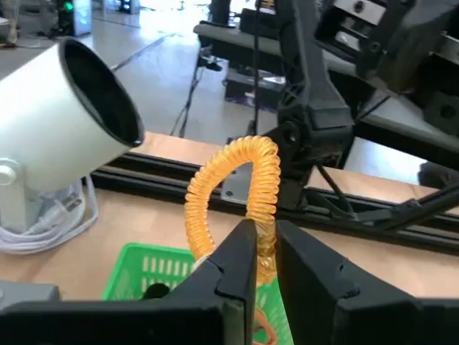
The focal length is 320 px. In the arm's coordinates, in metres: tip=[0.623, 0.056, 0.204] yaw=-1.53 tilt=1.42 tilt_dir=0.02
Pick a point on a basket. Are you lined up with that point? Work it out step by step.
Basket: at (150, 264)
Going straight down, the gripper lands at: (265, 230)
Error right in the image ~ -0.065 m
Error up in the image ~ 0.125 m, after correcting for the viewing angle (in raw pixels, the point is below the landing spot)
Image right, in the arm's axes = (cos(yaw), sin(yaw)) = (cos(-1.53), sin(-1.53)) = (0.041, -0.999)
Image up, in the arm's axes = (-sin(yaw), cos(yaw)) = (0.999, 0.041)
Move = error right * image right + error up * image up = -0.065 * (0.041, -0.999) + 0.125 * (0.999, 0.041) = (0.122, 0.070) m
Target = tip + move = (0.623, 0.056) + (0.122, 0.070) = (0.745, 0.126) m
Distance to move = sqrt(0.122**2 + 0.070**2) = 0.141 m
Lined up (within 0.02 m)? 0.141 >= 0.02, so no
